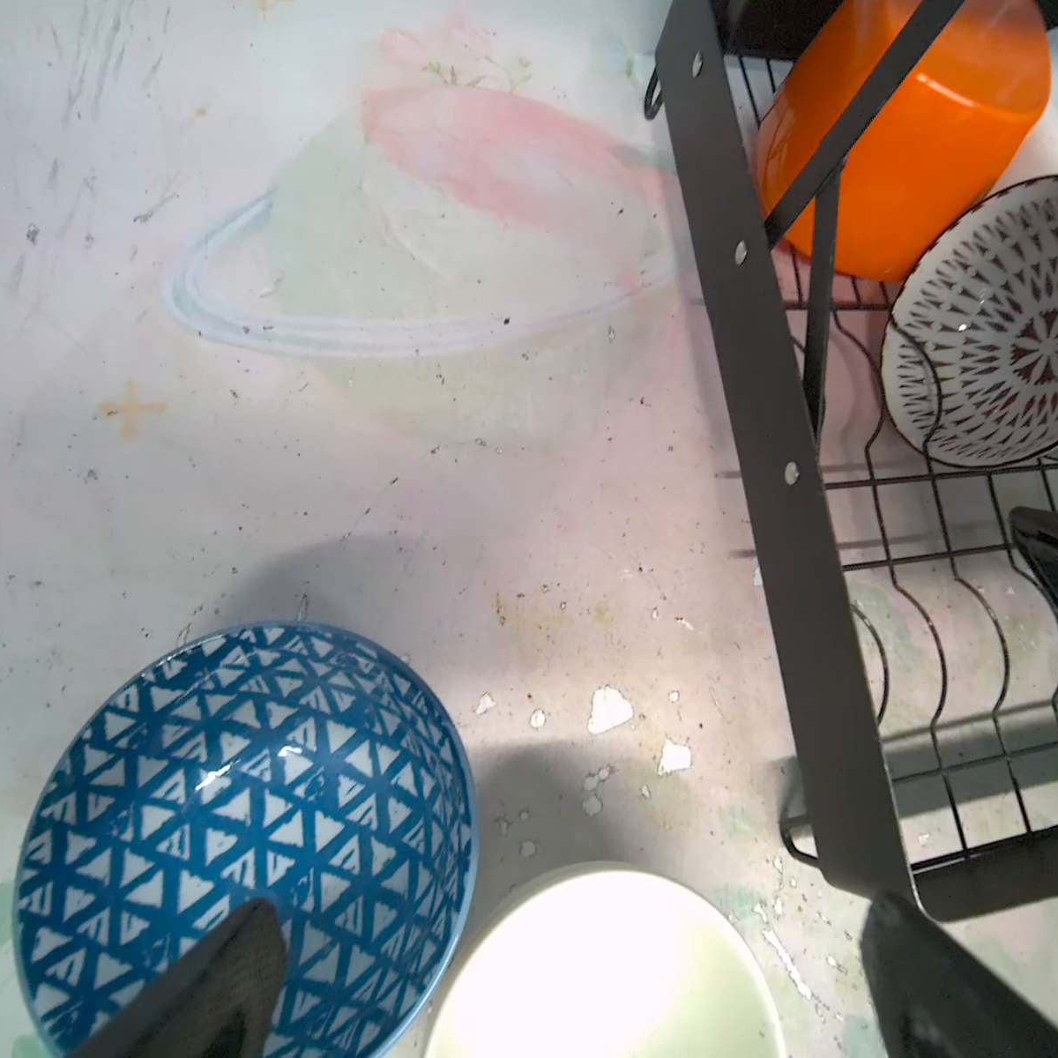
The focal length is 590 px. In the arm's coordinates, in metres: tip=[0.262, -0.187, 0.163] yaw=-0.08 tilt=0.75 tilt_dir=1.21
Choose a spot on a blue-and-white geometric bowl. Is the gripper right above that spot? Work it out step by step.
Blue-and-white geometric bowl: at (268, 773)
Spot straight below the gripper: (475, 795)
Gap right in the picture ≈ -0.074 m
Gap up in the picture ≈ 0.011 m
Picture right, in the arm's axes = (cos(yaw), sin(yaw)) = (cos(-0.08), sin(-0.08)) = (0.997, -0.080)
Picture up, in the arm's axes = (-sin(yaw), cos(yaw)) = (0.080, 0.997)
Move = gap right * picture right + gap up * picture up = -0.074 * (0.997, -0.080) + 0.011 * (0.080, 0.997) = (-0.073, 0.017) m
New position = tip + move = (0.262, -0.187) + (-0.073, 0.017) = (0.189, -0.170) m
Distance to move = sqrt((-0.073)^2 + 0.017^2) = 0.075 m
Lined up (within 0.02 m)? 0.075 >= 0.02, so no
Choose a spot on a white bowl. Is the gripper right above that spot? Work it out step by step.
White bowl: at (609, 967)
Spot straight below the gripper: (475, 795)
Gap right in the picture ≈ 0.055 m
Gap up in the picture ≈ -0.062 m
Picture right, in the arm's axes = (cos(yaw), sin(yaw)) = (cos(-0.08), sin(-0.08)) = (0.997, -0.080)
Picture up, in the arm's axes = (-sin(yaw), cos(yaw)) = (0.080, 0.997)
Move = gap right * picture right + gap up * picture up = 0.055 * (0.997, -0.080) + (-0.062) * (0.080, 0.997) = (0.050, -0.066) m
New position = tip + move = (0.262, -0.187) + (0.050, -0.066) = (0.312, -0.253) m
Distance to move = sqrt(0.050^2 + (-0.066)^2) = 0.083 m
Lined up (within 0.02 m)? 0.083 >= 0.02, so no
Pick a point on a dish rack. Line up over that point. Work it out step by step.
Dish rack: at (979, 799)
Spot straight below the gripper: (475, 795)
Gap right in the picture ≈ 0.242 m
Gap up in the picture ≈ -0.008 m
Picture right, in the arm's axes = (cos(yaw), sin(yaw)) = (cos(-0.08), sin(-0.08)) = (0.997, -0.080)
Picture up, in the arm's axes = (-sin(yaw), cos(yaw)) = (0.080, 0.997)
Move = gap right * picture right + gap up * picture up = 0.242 * (0.997, -0.080) + (-0.008) * (0.080, 0.997) = (0.241, -0.027) m
New position = tip + move = (0.262, -0.187) + (0.241, -0.027) = (0.503, -0.214) m
Distance to move = sqrt(0.241^2 + (-0.027)^2) = 0.243 m
Lined up before moving (within 0.02 m)? 0.243 >= 0.02, so no
